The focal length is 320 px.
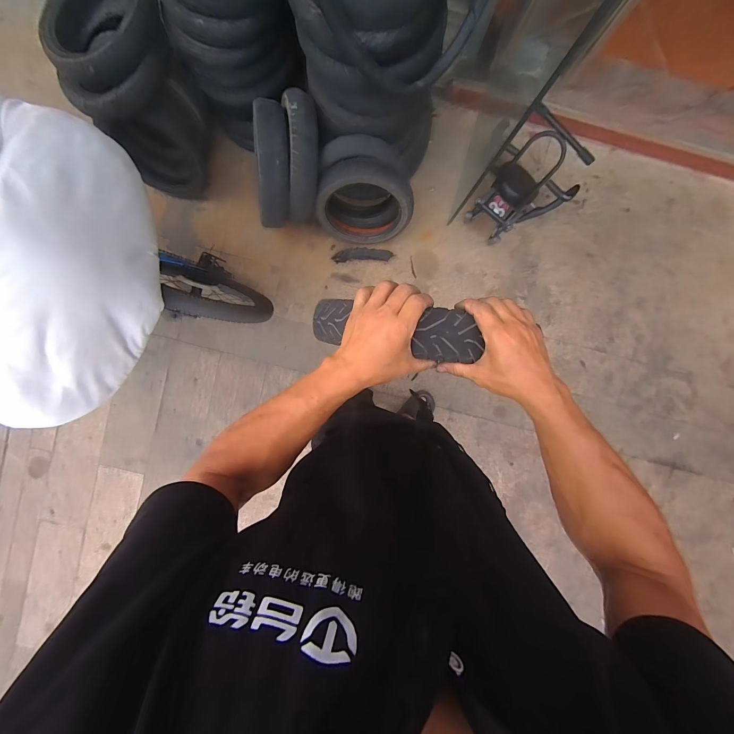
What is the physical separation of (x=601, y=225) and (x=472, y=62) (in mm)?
761

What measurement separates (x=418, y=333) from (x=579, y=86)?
1365 mm

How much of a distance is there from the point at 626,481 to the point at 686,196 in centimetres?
148.0

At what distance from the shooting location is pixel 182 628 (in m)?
0.169

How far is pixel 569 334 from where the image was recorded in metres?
1.241

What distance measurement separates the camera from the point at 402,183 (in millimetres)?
1019

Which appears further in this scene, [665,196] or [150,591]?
[665,196]

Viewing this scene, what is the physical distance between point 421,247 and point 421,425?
0.937 metres

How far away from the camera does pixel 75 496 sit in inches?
49.87

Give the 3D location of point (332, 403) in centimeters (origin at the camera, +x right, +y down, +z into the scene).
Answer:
(-3.8, 4.1, 35.2)

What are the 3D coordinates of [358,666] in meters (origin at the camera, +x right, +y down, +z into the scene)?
(-0.004, 0.149, 0.157)

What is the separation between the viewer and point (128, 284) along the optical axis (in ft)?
2.265

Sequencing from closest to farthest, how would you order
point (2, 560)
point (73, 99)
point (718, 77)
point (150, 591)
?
point (150, 591), point (73, 99), point (718, 77), point (2, 560)

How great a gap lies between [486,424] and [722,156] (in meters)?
1.243

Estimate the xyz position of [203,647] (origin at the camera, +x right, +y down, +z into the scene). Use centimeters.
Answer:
(-8.4, 14.4, 16.2)

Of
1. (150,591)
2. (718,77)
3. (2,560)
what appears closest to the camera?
(150,591)

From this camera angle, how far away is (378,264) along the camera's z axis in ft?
4.126

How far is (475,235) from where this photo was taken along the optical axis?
1258mm

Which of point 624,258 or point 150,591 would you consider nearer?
point 150,591

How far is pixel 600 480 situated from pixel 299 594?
0.980 ft

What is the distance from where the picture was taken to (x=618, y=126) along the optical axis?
1.149 metres

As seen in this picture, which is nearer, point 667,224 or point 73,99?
point 73,99

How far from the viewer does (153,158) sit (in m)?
1.147
